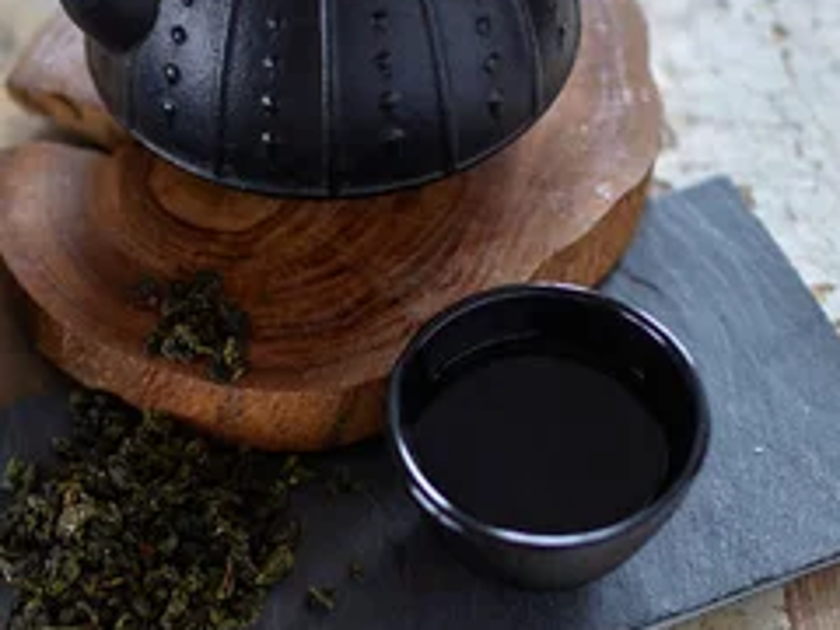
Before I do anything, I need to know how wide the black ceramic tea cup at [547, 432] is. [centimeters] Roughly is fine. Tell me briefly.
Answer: Around 8 cm, I'd say.
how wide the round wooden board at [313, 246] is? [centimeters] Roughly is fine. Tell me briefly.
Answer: Just about 16 cm.
